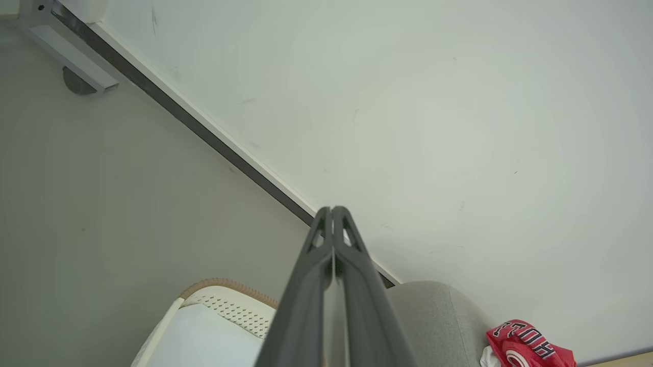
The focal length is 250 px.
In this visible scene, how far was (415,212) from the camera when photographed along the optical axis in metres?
0.784

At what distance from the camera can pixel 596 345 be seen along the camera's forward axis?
1.117m

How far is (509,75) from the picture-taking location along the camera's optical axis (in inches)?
20.82

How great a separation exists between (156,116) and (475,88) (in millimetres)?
791

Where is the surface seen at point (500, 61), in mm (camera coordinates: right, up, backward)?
(372, 283, -516)

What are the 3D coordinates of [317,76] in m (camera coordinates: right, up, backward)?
(-0.021, 0.276, -0.582)

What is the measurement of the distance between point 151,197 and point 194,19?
1.336 ft

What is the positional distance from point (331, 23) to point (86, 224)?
605 millimetres

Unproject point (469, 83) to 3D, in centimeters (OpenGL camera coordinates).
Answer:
(32.0, 24.8, -55.1)

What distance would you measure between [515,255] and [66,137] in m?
1.259

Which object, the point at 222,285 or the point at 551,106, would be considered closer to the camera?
the point at 222,285

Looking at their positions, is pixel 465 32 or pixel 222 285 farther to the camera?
pixel 465 32

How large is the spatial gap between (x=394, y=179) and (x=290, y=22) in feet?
1.532

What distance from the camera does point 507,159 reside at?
0.642 meters

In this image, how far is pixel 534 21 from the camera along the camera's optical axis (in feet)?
1.527

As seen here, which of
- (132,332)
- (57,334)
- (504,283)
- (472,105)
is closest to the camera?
(57,334)

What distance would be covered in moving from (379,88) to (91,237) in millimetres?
645

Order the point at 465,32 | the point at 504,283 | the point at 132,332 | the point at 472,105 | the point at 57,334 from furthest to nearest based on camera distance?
the point at 504,283, the point at 472,105, the point at 465,32, the point at 132,332, the point at 57,334

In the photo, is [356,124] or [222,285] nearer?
[222,285]

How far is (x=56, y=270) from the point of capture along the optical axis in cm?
36.0

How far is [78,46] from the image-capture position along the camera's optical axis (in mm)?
555

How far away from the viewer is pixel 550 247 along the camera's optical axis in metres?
0.797

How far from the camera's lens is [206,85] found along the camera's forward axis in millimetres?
625
